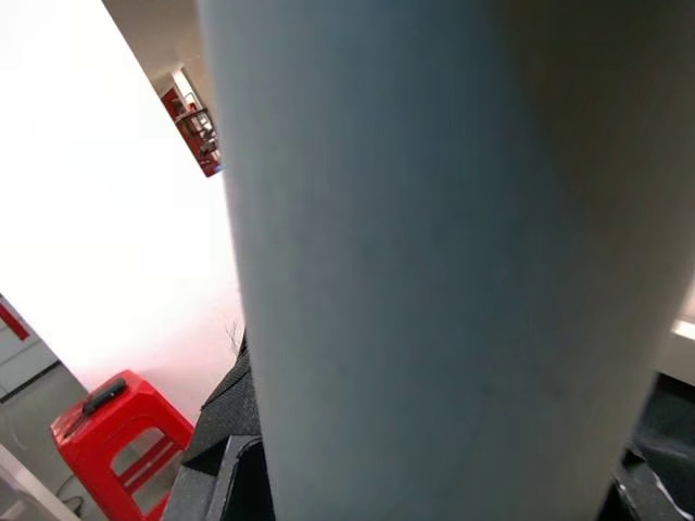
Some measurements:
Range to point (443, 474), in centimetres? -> 5.7 centimeters
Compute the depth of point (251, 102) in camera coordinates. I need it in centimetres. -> 4.7 centimeters
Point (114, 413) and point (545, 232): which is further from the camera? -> point (114, 413)
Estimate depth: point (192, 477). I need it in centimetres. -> 6.3 centimeters
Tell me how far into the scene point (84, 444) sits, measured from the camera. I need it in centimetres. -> 102.4 centimeters
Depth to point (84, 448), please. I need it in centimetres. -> 102.5 centimeters
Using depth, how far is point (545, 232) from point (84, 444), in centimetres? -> 124.4 centimeters
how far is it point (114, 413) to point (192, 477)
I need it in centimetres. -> 117.5 centimeters
